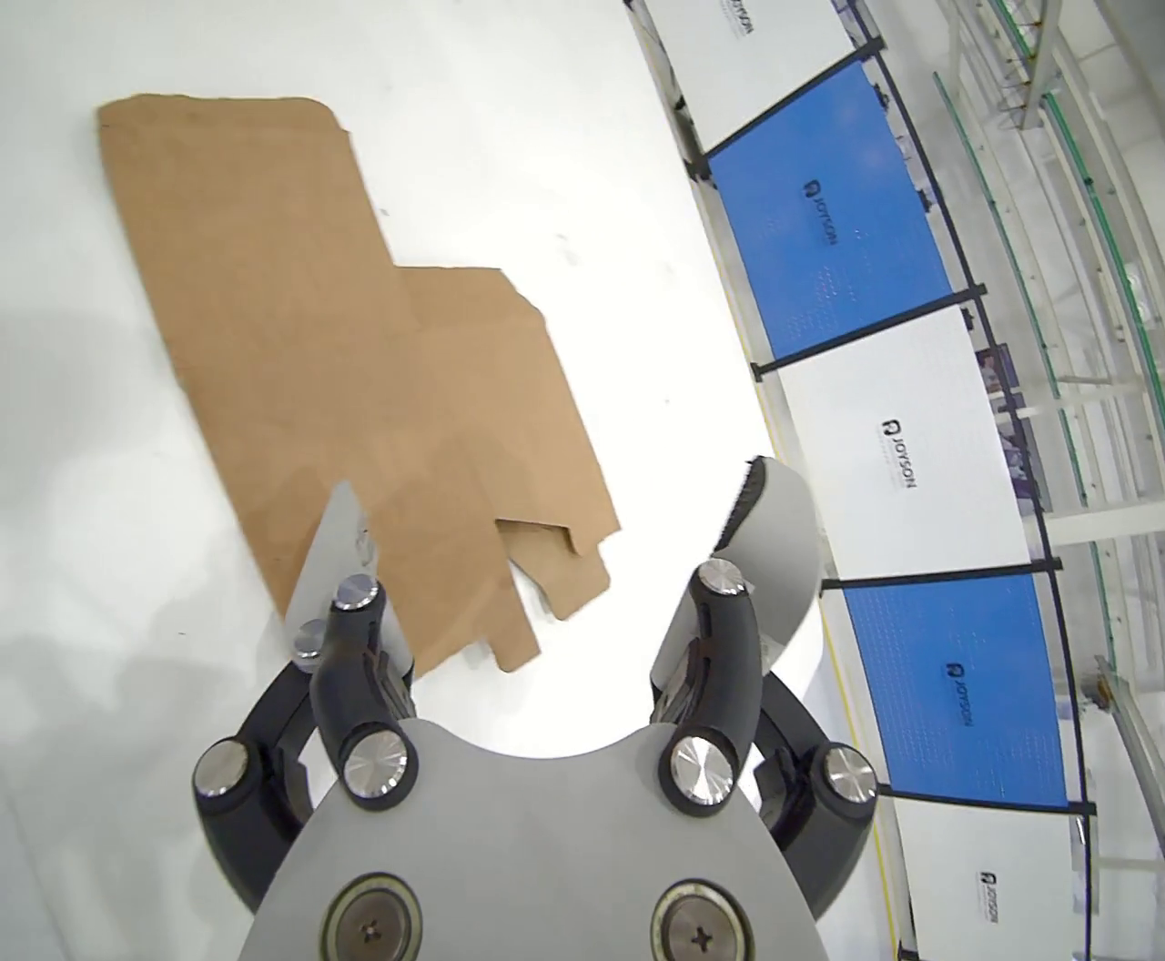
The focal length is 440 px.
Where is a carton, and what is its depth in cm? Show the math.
Location: (346, 364)
Edge pixels: (263, 99), (474, 641)
Apparent size = sqrt((474 - 263)**2 + (641 - 99)**2) = 582 px
Actual size ~ 23.8 cm
Depth = focal length * actual size / apparent size = 440 * 23.8 / 582 = 18.0 cm
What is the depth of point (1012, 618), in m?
2.108
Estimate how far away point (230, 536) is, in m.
0.131
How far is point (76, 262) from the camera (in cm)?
11.8
